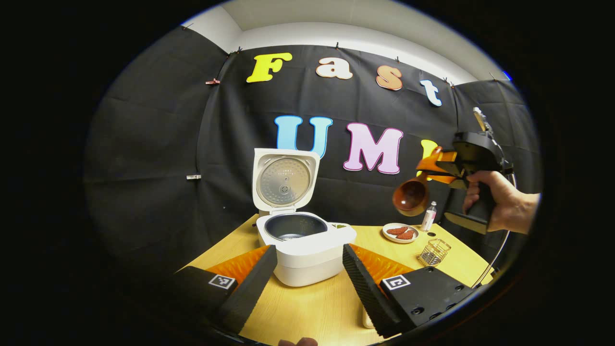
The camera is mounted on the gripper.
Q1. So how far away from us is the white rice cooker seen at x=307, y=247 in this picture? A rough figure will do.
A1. 301 mm

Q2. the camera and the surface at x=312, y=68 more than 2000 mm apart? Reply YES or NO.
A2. NO

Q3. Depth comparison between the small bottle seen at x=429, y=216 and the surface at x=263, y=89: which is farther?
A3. the surface at x=263, y=89

